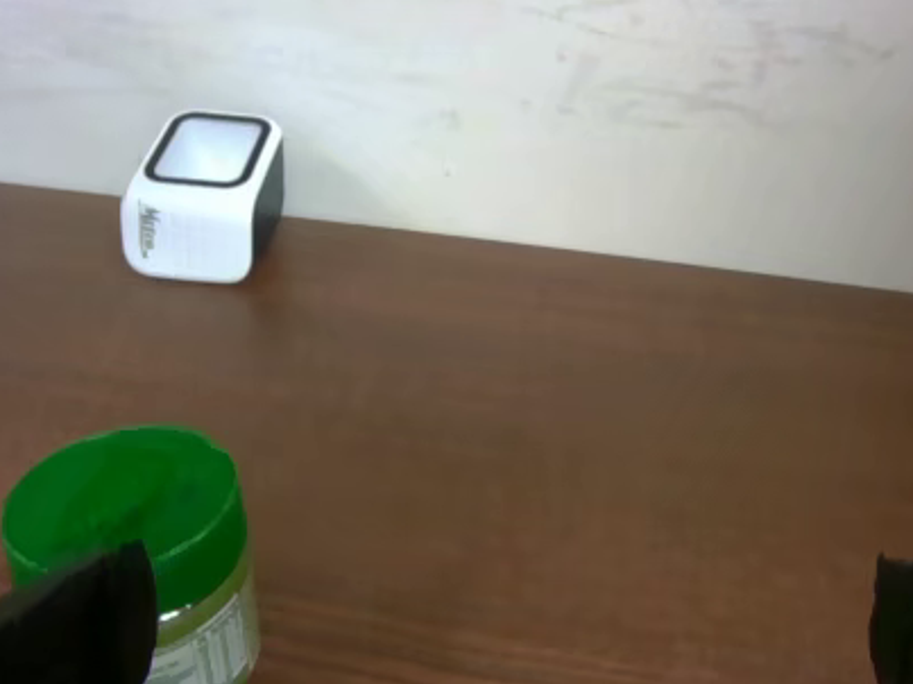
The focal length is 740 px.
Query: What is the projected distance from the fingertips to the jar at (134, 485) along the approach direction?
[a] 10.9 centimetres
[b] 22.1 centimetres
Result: a
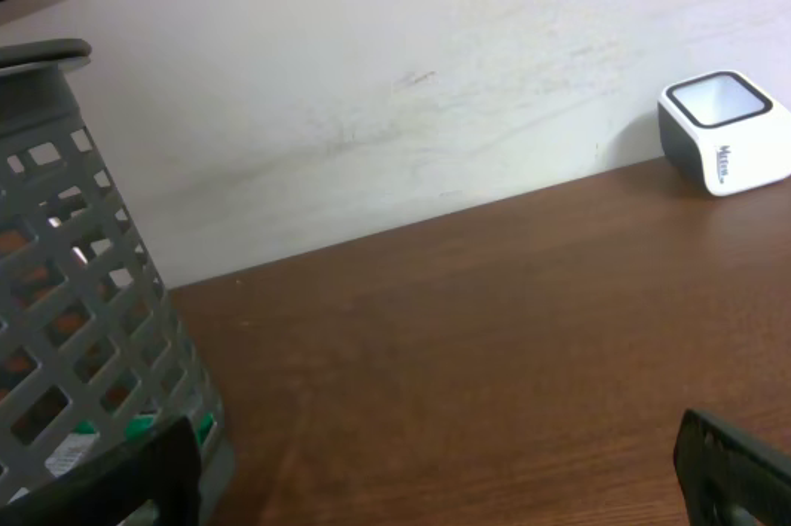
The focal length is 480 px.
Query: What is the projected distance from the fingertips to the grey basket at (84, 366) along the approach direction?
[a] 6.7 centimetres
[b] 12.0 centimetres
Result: b
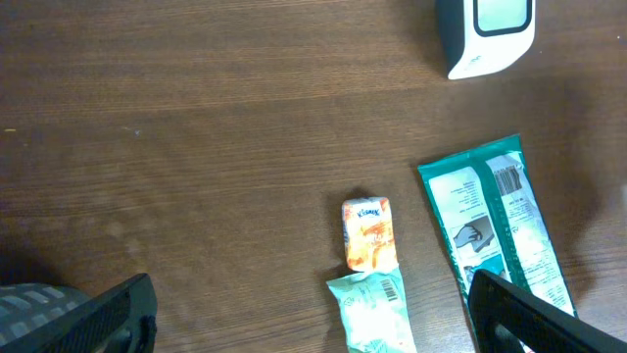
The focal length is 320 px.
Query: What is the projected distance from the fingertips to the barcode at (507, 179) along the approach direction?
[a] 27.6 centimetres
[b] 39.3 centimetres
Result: a
